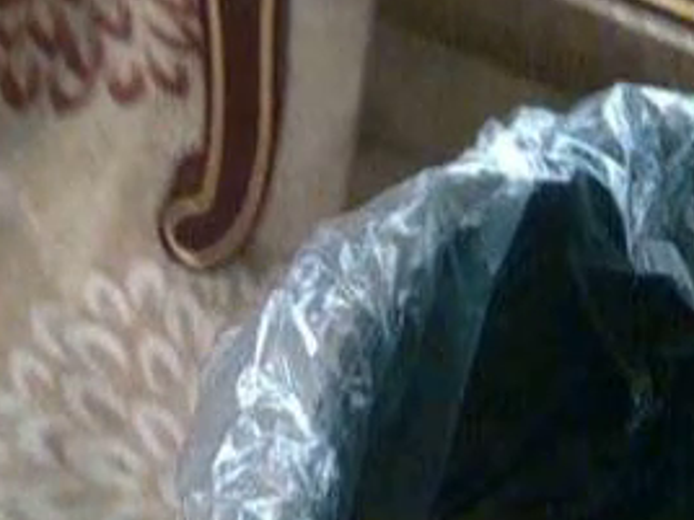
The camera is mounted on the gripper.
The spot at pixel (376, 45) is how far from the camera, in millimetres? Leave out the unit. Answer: 1061
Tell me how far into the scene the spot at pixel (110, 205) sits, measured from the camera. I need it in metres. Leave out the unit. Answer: 0.778
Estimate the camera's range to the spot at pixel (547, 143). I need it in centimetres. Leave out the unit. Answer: 22.4
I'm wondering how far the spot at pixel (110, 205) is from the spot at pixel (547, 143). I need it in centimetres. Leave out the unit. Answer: 61.9
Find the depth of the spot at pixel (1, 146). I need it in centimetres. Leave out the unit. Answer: 77.5
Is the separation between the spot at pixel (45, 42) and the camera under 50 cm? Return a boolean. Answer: False
